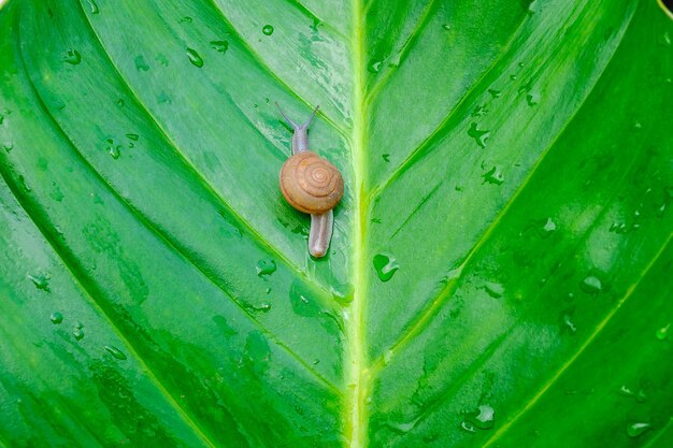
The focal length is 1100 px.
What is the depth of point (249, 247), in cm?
41.9
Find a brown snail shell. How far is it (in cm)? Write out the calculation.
Position in the image: (311, 183)
Opposite edges: (285, 162), (337, 203)
Size in the image = sqrt((337 - 285)**2 + (203 - 162)**2) = 66 px
Real size ~ 2.5 cm
Distance = focal length * real size / size in the image = 1100 * 2.5 / 66 = 41.7 cm
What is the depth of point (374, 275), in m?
0.414
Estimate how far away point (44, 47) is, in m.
0.432
